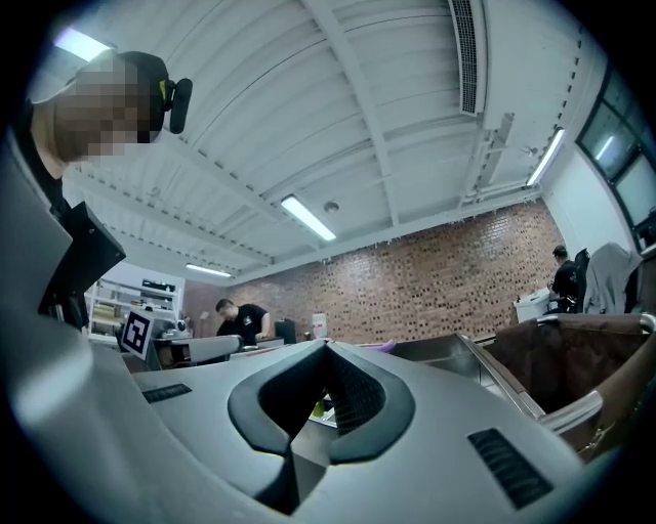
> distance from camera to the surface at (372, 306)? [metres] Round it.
~3.21 metres
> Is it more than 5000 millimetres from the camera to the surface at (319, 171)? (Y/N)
N
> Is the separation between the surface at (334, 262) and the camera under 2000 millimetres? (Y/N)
N
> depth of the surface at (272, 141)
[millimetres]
~1789 millimetres
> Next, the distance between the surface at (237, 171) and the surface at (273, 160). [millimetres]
~661 millimetres
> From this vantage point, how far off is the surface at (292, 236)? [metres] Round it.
~4.36 metres
